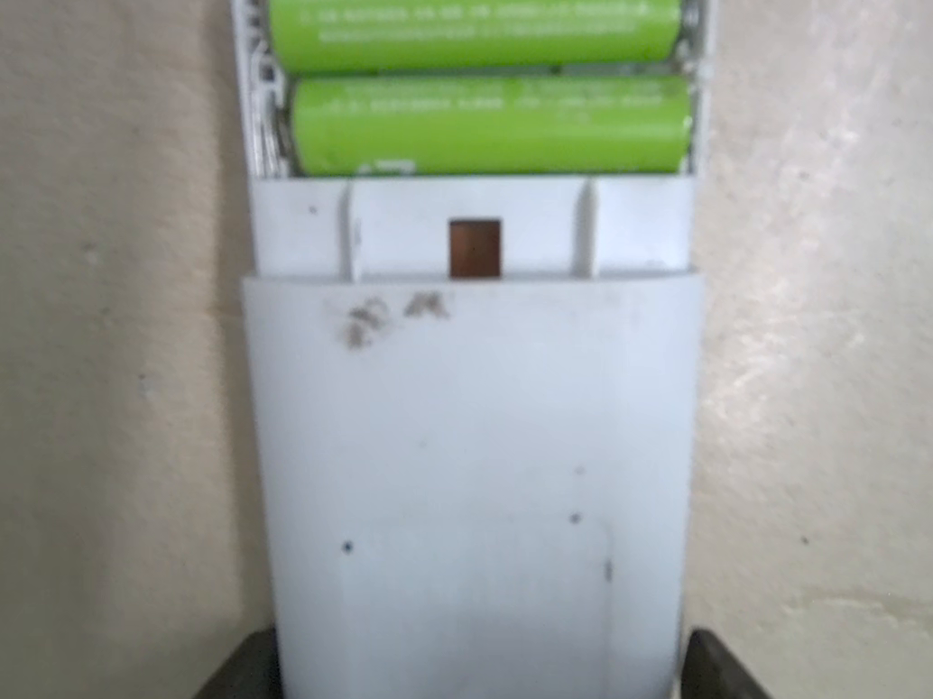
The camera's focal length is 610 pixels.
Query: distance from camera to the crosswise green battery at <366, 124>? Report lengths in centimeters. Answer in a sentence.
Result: The z-distance from the camera to the crosswise green battery at <366, 124> is 6.5 cm.
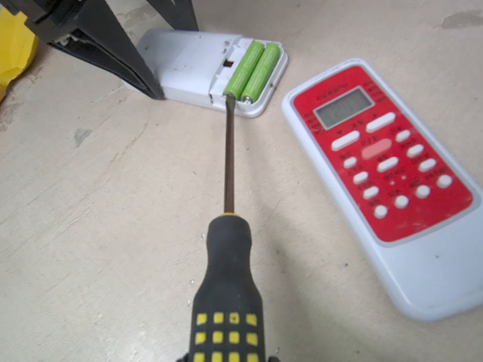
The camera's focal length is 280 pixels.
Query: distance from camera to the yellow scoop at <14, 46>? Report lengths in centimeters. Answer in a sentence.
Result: The z-distance from the camera to the yellow scoop at <14, 46> is 30.2 cm.
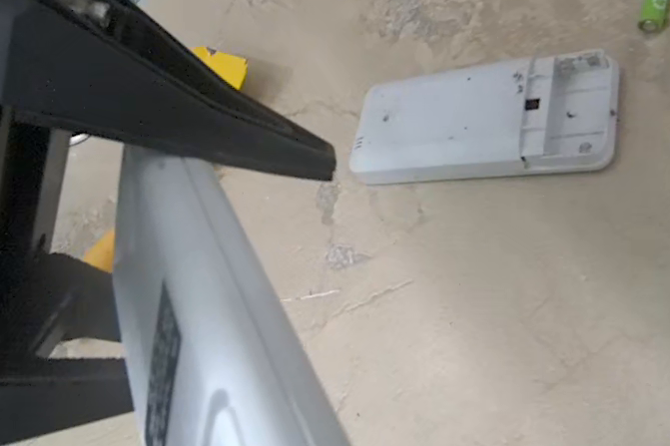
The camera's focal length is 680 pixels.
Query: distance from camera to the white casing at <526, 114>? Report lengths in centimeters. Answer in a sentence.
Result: The z-distance from the camera to the white casing at <526, 114> is 30.7 cm.
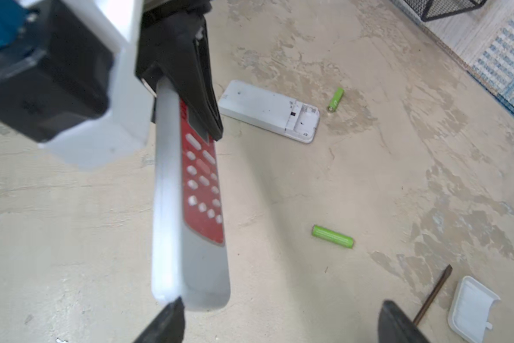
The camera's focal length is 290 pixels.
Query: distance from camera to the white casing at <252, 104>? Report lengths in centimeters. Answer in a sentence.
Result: The z-distance from the camera to the white casing at <252, 104> is 37.7 cm.
